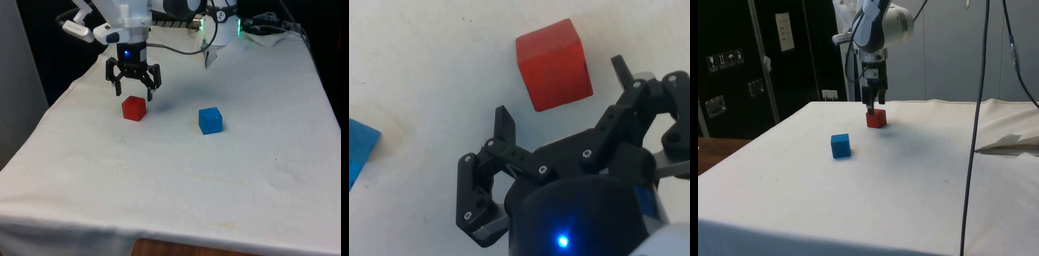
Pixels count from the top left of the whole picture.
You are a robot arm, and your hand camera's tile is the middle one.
How wide must the gripper open to fit around the red cube at (554,63)? Approximately 0.047 metres.
Longest visible extent of the red cube at (554,63)? Approximately 0.066 metres.
How far would I have to move to get from the blue cube at (360,147) to the red cube at (554,63) in a straight line? Approximately 0.198 metres.
What's the depth of the red cube at (554,63) in this frame? Approximately 0.237 metres.
